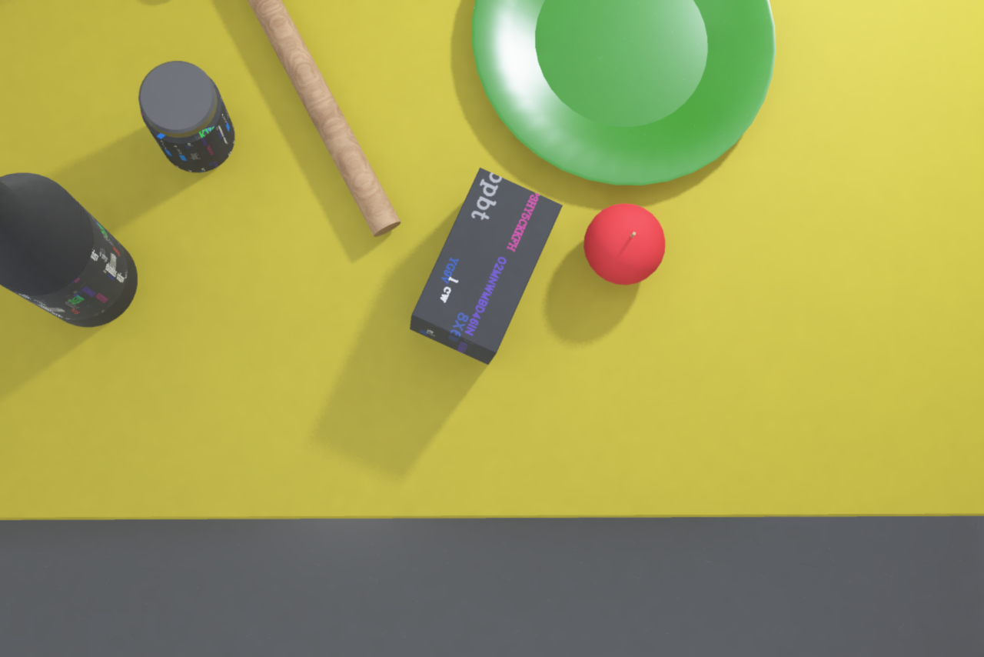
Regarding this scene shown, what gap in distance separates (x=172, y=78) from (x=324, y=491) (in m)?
0.34

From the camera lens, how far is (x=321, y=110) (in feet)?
3.28

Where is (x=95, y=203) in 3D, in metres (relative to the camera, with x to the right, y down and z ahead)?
(-0.320, -0.101, 1.000)

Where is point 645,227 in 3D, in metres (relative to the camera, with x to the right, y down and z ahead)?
(0.121, -0.080, 0.974)

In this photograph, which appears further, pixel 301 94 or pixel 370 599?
pixel 370 599

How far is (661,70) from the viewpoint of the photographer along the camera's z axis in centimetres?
105.1

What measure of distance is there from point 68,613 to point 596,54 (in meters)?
1.07

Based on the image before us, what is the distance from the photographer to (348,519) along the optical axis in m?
1.69

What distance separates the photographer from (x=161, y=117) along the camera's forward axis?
0.91 metres

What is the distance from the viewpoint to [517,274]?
94.2cm

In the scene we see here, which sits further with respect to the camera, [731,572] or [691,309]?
[731,572]

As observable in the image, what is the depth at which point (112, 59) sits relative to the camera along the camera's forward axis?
1018 mm

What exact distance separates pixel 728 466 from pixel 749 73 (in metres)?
0.33

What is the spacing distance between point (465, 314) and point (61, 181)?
0.35 metres

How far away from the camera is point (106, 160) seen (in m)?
1.01

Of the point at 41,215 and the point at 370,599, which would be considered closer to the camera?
the point at 41,215

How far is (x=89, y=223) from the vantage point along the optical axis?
0.84m
